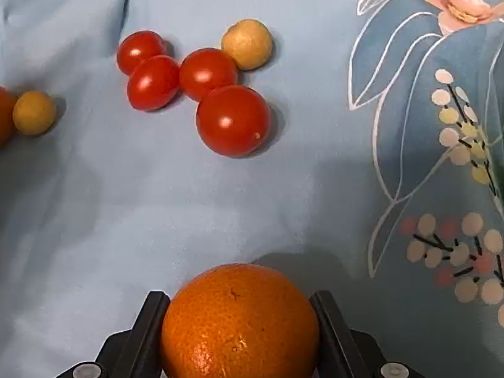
Q1. Planning a pinch grasp on the tomato near 234,115: how wide is it? Use mm. Answer in JSON.
A1. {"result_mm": 29}

Q2. Based on this photo, what's the distance between the yellow fruit near 247,42 and the large dimpled orange near 240,332? Use mm. Answer in JSON.
A2. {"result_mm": 137}

Q3. Can you see whether the tomato near 234,115 or the yellow fruit near 247,42 is farther from the camera? Answer in JSON.
A3. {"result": "yellow fruit"}

Q4. Depth of the large dimpled orange near 240,332 from the viewer? Use mm. Answer in JSON.
A4. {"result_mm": 89}

